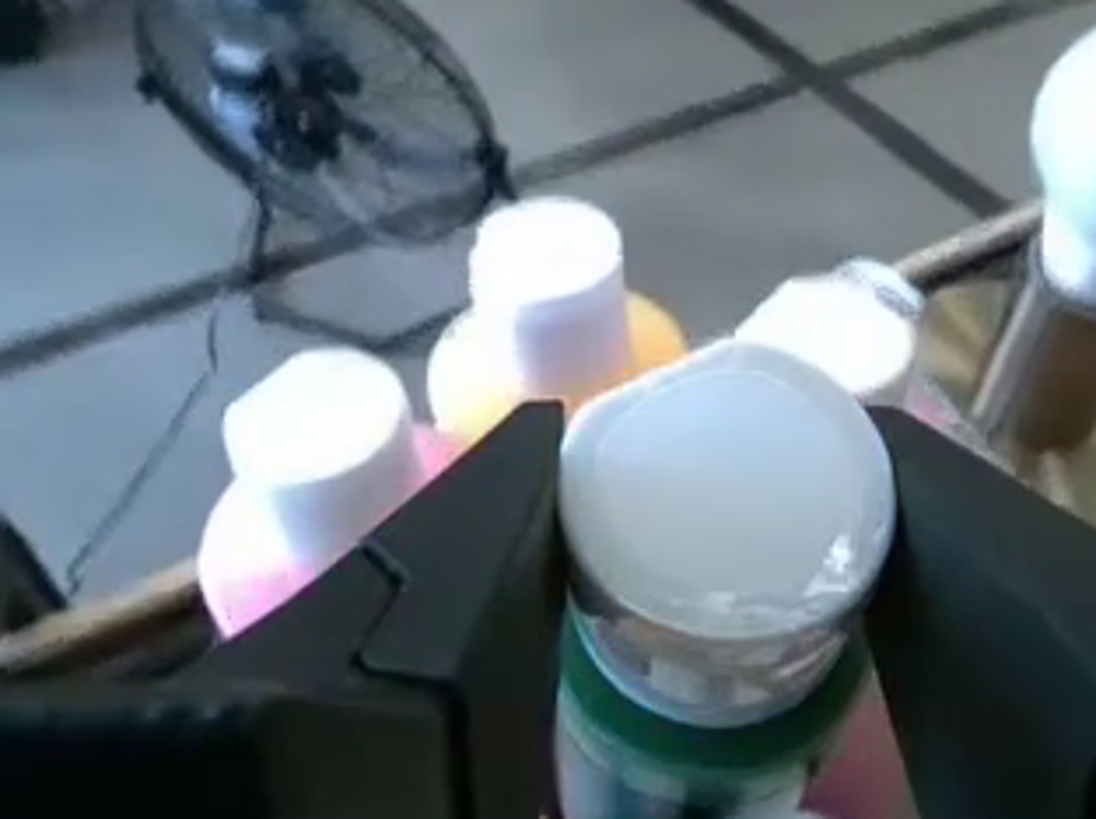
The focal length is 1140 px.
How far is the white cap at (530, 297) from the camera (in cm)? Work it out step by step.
Physical size ≈ 2.6 cm
Edge pixels: (474, 302), (624, 291)
Size in the image = √((624 − 474)² + (302 − 291)²) = 150 px
Depth = focal length × physical size ÷ size in the image = 1140 × 2.6 ÷ 150 = 19.8 cm
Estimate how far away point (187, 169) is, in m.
2.082
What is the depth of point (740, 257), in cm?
179.3
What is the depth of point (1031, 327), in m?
0.316
